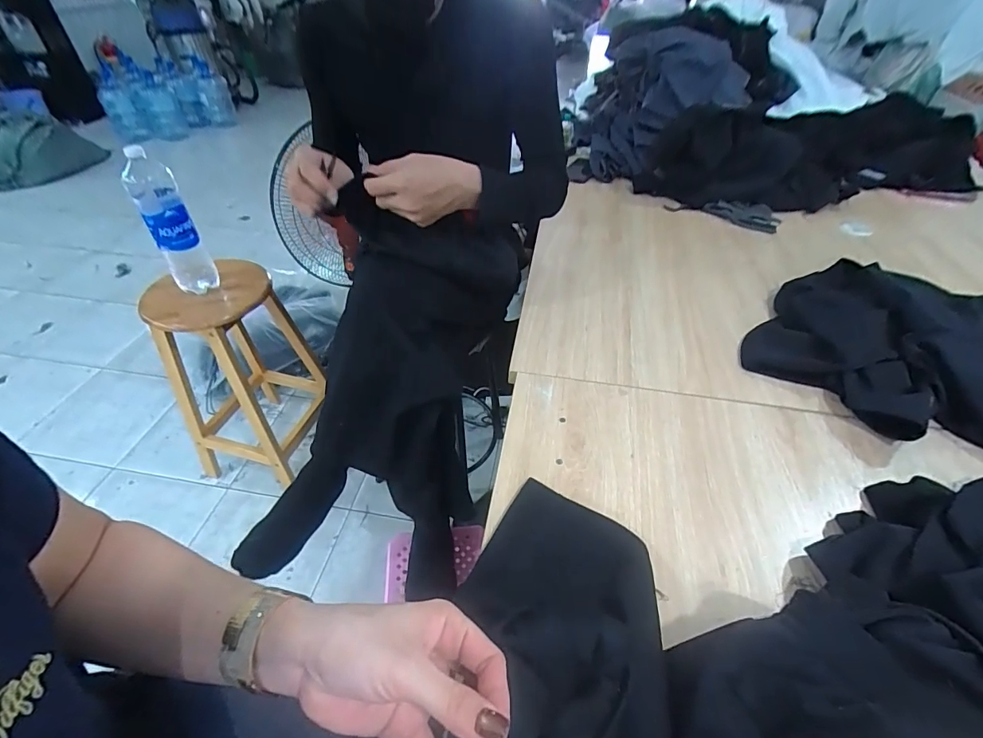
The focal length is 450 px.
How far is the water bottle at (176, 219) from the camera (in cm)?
97.2
